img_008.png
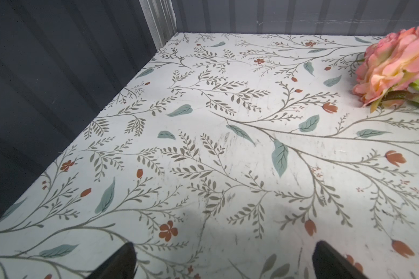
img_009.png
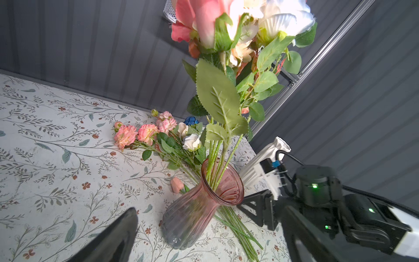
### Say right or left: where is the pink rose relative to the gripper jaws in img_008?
Right

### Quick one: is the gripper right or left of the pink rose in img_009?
Right

